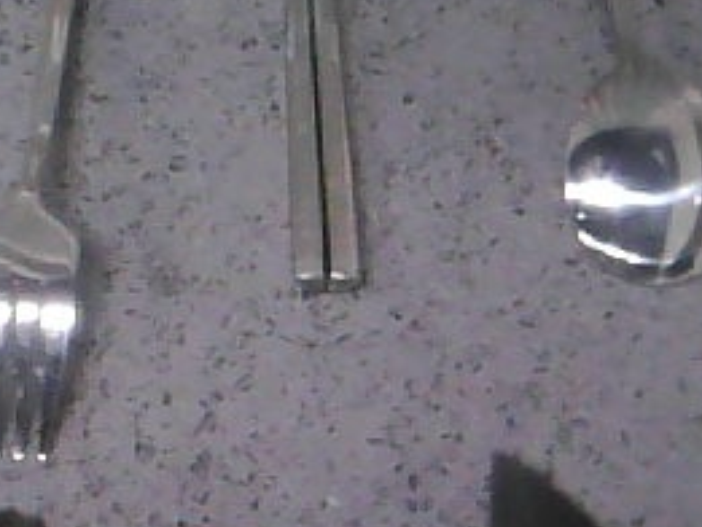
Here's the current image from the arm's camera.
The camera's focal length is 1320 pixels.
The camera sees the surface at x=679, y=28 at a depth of 0.316 metres.
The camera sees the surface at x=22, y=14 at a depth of 0.305 metres.
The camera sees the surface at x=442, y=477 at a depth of 0.261 metres.
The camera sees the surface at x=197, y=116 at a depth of 0.295 metres.
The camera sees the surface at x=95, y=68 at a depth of 0.300 metres.
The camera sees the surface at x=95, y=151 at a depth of 0.289 metres.
